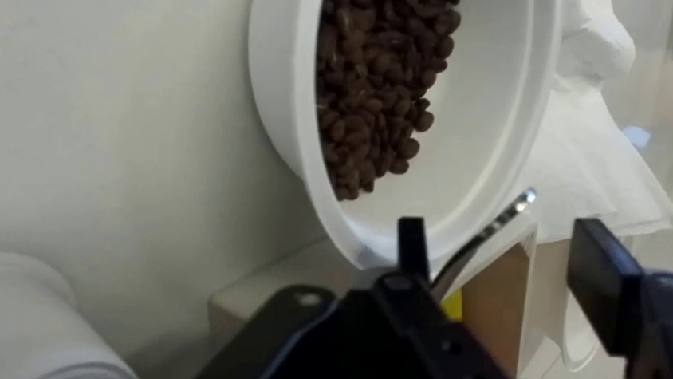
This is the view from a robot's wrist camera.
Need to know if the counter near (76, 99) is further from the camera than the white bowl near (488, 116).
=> No
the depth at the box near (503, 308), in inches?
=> 10.7
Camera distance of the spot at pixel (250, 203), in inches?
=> 8.3
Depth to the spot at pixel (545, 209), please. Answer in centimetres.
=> 28.3
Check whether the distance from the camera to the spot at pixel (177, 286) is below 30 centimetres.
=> Yes
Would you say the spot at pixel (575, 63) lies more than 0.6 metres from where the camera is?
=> No
